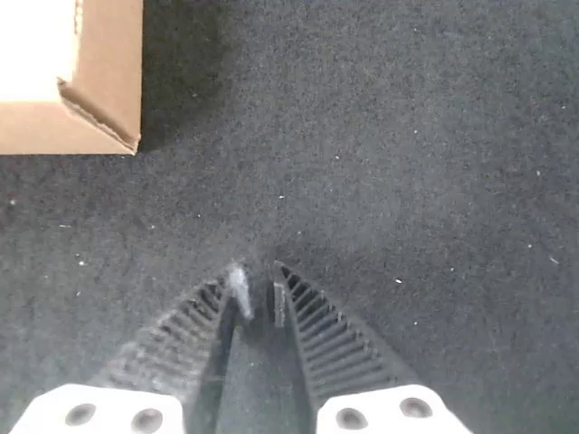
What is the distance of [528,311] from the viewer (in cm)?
14.2

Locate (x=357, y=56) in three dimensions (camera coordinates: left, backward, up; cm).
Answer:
(-2.7, -14.9, 5.7)

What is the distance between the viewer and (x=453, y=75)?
0.487ft

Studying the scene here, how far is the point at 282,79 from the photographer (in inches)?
5.81

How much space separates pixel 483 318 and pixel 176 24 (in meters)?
0.150

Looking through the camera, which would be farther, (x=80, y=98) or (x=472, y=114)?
(x=472, y=114)

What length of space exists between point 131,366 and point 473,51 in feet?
0.491

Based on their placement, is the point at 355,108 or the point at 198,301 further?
the point at 355,108

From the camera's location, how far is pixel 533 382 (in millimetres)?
140

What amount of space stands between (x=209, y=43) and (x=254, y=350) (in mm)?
108

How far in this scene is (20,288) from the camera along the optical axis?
0.453ft

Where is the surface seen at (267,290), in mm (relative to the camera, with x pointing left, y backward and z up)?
(5, -133, -25)

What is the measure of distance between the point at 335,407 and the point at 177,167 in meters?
0.096

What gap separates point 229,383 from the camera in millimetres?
133

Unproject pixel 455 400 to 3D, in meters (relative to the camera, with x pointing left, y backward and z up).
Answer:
(-0.058, -0.139, -0.063)

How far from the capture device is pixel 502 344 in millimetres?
141

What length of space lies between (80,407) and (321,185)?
9.7 cm

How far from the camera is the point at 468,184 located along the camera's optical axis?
0.476ft

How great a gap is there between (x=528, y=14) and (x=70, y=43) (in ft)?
0.505

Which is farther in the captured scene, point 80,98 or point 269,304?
point 269,304

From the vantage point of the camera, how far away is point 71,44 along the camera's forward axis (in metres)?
0.092
